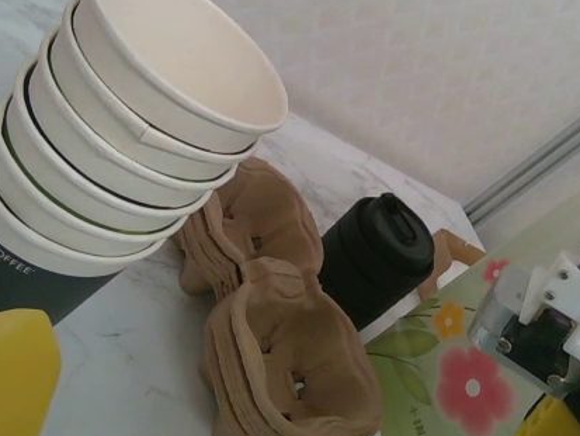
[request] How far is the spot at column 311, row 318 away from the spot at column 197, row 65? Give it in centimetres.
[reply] 20.4
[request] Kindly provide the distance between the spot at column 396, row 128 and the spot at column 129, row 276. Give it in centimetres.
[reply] 53.7
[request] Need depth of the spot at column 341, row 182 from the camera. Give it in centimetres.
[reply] 68.2
